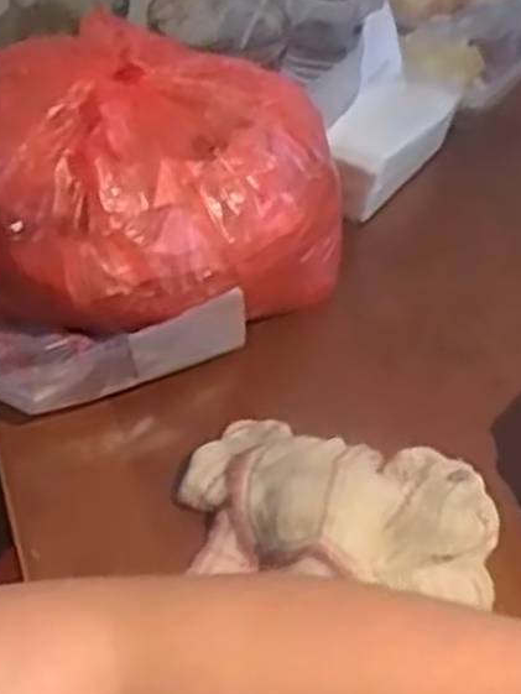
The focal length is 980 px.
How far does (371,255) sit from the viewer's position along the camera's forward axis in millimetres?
657

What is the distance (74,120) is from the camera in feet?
1.634

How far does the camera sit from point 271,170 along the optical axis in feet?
1.689

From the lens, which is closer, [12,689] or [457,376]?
[12,689]

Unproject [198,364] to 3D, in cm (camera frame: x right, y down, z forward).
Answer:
(-3.6, 1.0, 56.5)

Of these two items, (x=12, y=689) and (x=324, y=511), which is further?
(x=324, y=511)

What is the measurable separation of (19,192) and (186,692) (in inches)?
10.95

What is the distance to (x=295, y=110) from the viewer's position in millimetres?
540

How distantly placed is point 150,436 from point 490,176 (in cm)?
33.5

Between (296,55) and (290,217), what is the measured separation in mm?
306

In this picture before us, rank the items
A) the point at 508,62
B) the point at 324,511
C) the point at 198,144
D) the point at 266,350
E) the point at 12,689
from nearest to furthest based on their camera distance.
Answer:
1. the point at 12,689
2. the point at 324,511
3. the point at 198,144
4. the point at 266,350
5. the point at 508,62

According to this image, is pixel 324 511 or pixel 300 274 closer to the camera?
pixel 324 511

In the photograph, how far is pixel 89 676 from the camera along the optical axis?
304mm

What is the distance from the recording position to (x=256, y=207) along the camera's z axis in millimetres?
508

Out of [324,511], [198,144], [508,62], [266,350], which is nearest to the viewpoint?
[324,511]

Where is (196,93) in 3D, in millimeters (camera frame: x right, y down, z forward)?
(-35, -137, 518)

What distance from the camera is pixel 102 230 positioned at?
1.600 ft

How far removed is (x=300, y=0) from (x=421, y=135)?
15.8 centimetres

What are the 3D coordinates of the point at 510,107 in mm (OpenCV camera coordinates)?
(195, -188, 765)

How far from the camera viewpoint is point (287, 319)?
23.62 inches

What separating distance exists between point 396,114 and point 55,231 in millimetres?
268

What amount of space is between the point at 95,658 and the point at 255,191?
0.897 ft

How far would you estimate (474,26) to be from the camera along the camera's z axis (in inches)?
27.39
